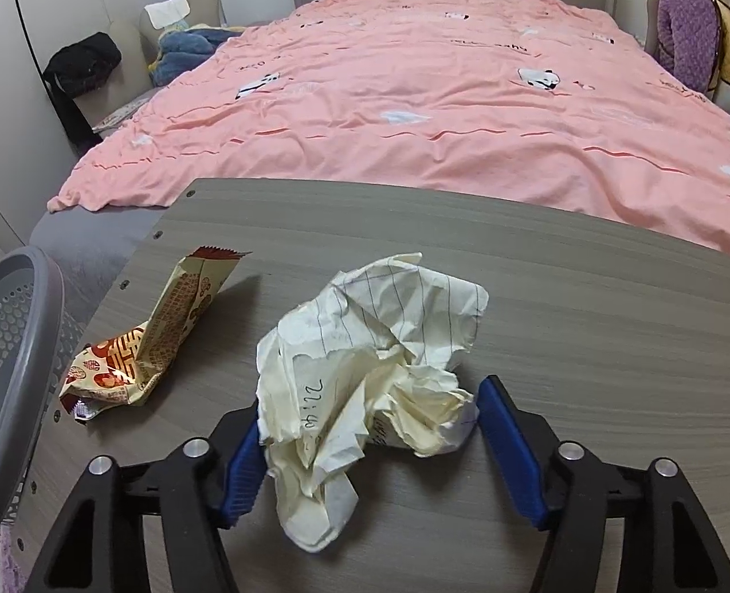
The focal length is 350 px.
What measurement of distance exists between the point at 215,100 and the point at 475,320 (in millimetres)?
777

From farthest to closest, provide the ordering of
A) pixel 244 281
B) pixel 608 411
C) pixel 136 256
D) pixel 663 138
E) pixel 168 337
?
pixel 663 138, pixel 136 256, pixel 244 281, pixel 168 337, pixel 608 411

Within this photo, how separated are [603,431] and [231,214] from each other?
0.226 meters

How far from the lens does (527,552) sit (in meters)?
0.086

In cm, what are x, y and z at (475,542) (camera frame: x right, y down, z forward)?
(3.5, 8.2, 9.2)

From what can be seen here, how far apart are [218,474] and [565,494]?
0.080 m

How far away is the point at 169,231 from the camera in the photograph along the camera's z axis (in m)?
0.207

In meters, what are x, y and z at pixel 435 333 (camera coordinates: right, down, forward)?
(0.021, 0.011, 0.104)

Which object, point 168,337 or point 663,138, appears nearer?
point 168,337

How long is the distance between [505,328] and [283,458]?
0.326 ft

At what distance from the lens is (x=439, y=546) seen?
0.093 metres

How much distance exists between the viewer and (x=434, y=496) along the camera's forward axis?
10.4 cm

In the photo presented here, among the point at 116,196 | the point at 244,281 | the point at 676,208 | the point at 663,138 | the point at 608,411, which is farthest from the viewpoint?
the point at 116,196

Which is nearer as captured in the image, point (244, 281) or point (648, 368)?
point (648, 368)

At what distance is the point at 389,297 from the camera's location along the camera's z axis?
0.106 meters

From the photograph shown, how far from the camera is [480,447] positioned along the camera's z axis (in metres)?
0.112

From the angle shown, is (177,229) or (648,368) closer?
(648,368)

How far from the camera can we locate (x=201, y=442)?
0.252 feet

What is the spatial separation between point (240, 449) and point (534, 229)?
167 mm

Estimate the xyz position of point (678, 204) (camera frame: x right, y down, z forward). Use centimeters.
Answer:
(36.6, -10.8, 27.9)

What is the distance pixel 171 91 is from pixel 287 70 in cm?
43.7

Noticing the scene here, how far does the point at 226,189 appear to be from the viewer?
225 millimetres

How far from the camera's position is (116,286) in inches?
7.31
